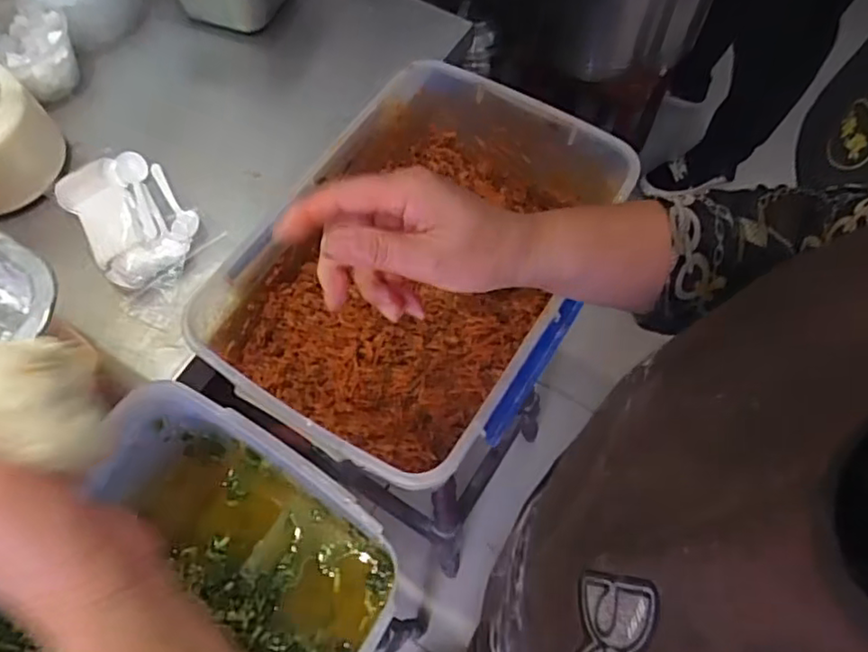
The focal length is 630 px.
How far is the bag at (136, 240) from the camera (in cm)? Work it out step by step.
Edge pixels: (75, 169), (173, 299)
True size: about 17.4 cm
Size in pixels = sqrt((173 - 75)^2 + (299 - 169)^2) = 163 px
Depth = focal length * true size / size in pixels = 630 * 17.4 / 163 = 67.3 cm
